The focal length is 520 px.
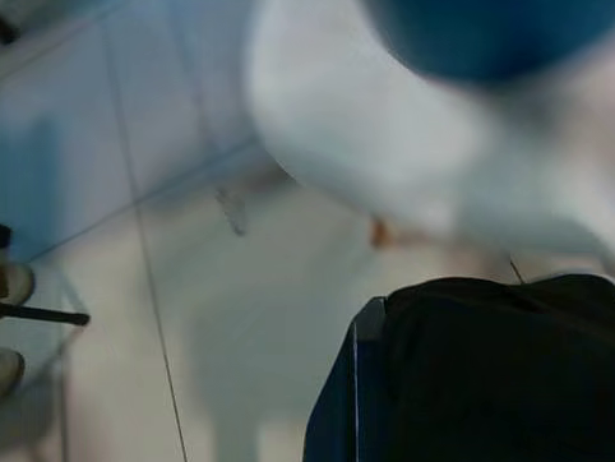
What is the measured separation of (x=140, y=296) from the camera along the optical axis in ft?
2.983

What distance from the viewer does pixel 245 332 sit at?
82.2cm

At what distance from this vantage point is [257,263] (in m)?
0.861

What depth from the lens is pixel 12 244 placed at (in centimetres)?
104.8

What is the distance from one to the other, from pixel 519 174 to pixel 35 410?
0.906 metres

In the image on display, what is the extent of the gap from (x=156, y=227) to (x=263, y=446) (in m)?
0.433

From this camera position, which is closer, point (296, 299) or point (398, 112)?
point (398, 112)

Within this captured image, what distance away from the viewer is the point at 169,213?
3.136 feet

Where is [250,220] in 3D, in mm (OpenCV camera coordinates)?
(-97, -19, 891)

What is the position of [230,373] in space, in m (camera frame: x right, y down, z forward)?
(-0.120, 0.221, 0.804)

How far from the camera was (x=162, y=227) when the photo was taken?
94.8cm

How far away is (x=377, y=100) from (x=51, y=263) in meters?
0.813

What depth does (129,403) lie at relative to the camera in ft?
2.825

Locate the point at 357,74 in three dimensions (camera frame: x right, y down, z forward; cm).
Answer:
(4.2, -13.0, 43.1)

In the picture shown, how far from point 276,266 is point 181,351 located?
20.5 cm

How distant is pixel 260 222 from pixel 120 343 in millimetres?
315

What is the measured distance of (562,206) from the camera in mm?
320

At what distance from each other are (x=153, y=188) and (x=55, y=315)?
0.920 feet

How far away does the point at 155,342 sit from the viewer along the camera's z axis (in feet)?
2.823

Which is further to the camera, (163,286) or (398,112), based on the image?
(163,286)

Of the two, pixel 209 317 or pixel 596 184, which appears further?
pixel 209 317
